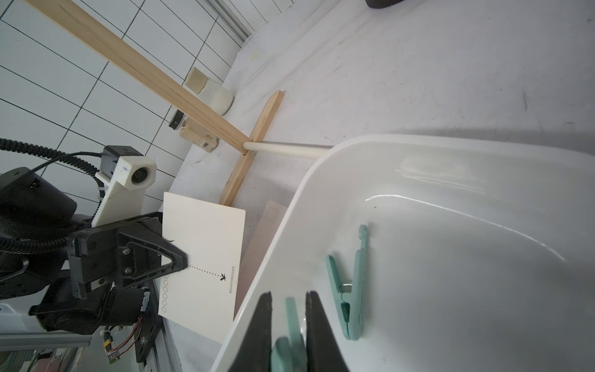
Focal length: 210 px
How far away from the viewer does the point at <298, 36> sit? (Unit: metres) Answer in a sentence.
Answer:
From where the picture was taken, the point at <298, 36> is about 0.436 m away.
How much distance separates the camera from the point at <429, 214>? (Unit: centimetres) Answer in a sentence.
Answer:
The depth of the point at <429, 214> is 15.1 cm.
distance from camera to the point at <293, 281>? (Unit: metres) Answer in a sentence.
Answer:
Looking through the camera, the point at <293, 281> is about 0.175 m away.
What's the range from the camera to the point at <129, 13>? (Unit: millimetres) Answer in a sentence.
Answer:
From the viewpoint of this photo, the point at <129, 13> is 569 mm away.
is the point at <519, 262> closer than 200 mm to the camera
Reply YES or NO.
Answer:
YES
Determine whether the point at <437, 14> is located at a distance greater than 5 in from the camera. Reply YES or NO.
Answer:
YES
